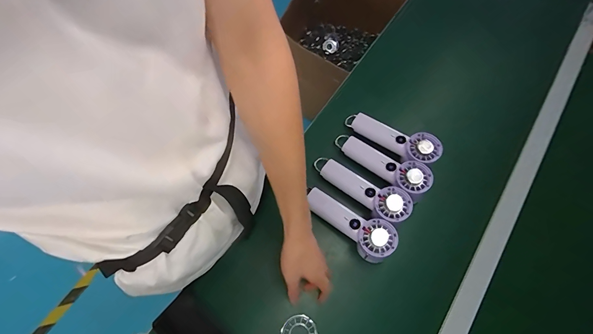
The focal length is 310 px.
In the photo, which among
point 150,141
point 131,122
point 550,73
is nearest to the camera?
point 131,122

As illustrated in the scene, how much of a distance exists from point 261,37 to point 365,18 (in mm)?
1071

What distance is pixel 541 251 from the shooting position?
0.587 metres

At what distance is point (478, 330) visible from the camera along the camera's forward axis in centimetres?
69.0

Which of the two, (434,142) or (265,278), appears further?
(265,278)

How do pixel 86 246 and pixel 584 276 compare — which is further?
pixel 584 276

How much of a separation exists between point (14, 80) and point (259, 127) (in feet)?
0.695

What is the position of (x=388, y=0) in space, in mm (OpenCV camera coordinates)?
(323, -587, 1100)

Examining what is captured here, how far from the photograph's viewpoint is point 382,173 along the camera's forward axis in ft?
1.913

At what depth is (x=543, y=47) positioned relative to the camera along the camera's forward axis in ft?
2.756

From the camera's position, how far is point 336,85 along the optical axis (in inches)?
40.90

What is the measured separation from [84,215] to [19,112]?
0.127m

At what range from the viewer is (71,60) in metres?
0.181

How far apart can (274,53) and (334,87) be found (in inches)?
30.63

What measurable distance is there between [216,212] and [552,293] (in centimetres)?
63.7

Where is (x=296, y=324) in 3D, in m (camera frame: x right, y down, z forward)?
(0.000, 0.261, 0.518)

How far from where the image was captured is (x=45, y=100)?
17.7cm

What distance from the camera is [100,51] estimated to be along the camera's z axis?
194 millimetres

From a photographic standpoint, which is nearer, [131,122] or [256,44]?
[131,122]

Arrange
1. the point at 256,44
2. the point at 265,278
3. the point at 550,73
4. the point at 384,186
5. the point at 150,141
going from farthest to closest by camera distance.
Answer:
the point at 550,73 > the point at 265,278 > the point at 384,186 > the point at 256,44 > the point at 150,141

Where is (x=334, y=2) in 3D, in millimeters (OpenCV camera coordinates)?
(154, -667, 1269)

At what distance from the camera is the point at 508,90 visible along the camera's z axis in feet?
3.415

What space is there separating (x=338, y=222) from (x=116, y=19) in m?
0.445
